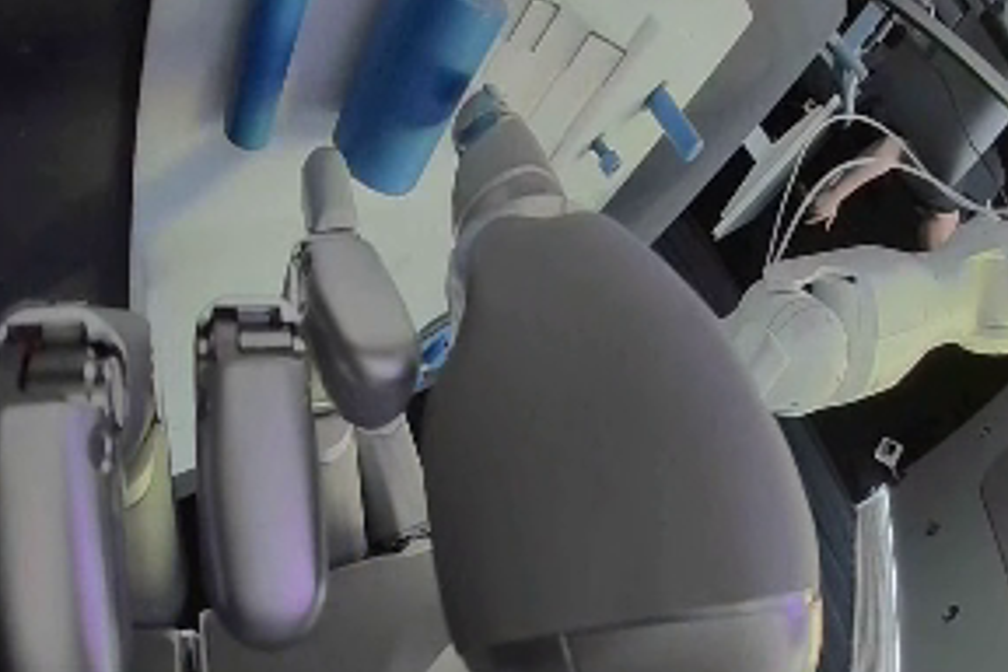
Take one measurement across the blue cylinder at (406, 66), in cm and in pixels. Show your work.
Real size ≈ 2.9 cm
Endpoints: (365, 46), (459, 93)
Size in pixels = √((459 - 365)² + (93 - 46)²) = 105 px
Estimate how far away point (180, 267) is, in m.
0.163
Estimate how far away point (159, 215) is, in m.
0.139
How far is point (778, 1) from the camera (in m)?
0.322
